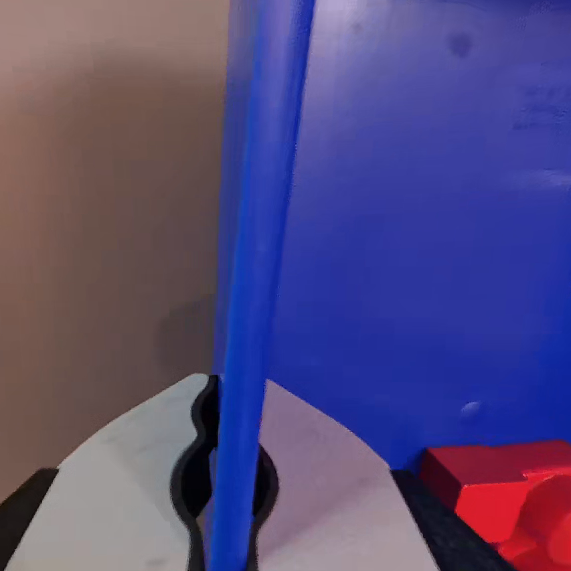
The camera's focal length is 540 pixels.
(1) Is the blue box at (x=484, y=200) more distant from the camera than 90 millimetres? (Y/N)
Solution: Y.
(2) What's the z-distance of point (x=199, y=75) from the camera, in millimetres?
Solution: That's 234 millimetres.
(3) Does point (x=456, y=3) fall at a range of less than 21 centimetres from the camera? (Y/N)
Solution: Y.
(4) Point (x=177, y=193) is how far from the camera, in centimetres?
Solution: The depth is 23.3 centimetres.
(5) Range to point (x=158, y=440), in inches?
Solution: Depth: 3.7 inches.
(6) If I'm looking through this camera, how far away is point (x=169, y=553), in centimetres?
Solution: Looks like 6.9 centimetres.
